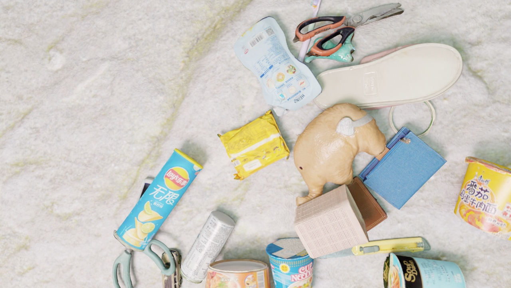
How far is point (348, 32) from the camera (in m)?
0.700
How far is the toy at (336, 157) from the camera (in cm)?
71.2
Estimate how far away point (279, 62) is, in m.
0.718
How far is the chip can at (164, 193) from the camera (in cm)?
75.2
